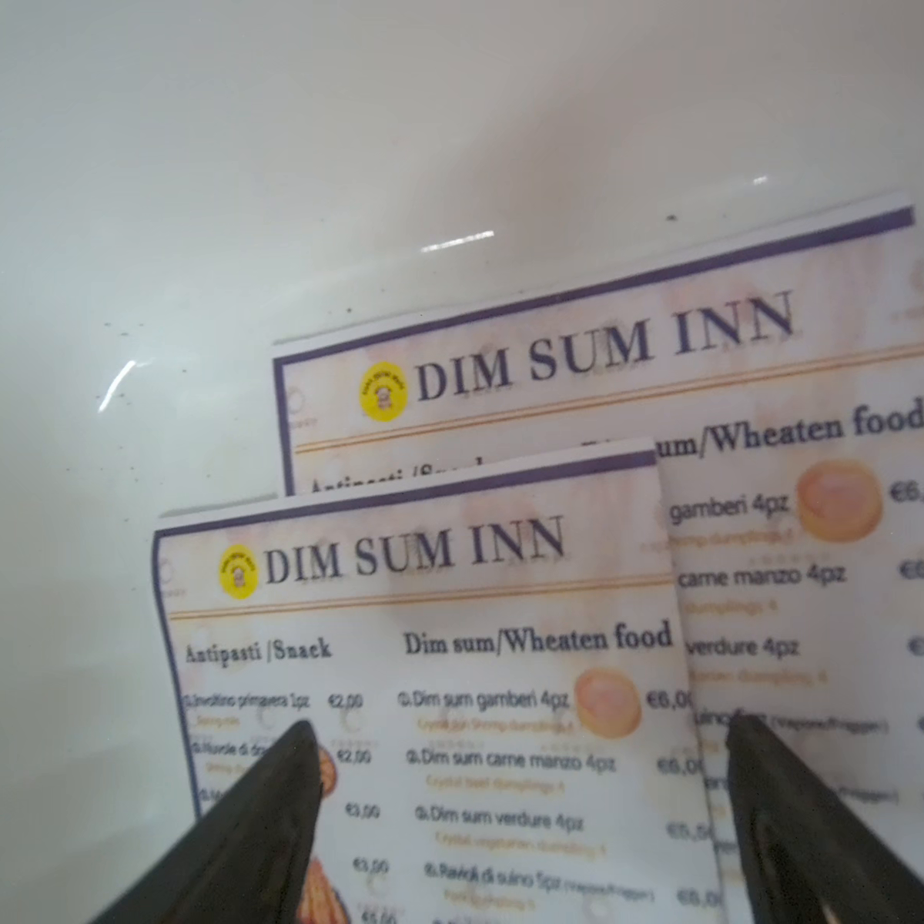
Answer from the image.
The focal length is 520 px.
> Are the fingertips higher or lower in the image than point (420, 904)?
Higher
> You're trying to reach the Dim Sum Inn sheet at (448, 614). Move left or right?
Left
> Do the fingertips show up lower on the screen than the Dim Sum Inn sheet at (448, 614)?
Yes
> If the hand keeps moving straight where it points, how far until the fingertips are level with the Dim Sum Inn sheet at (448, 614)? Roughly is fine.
3cm
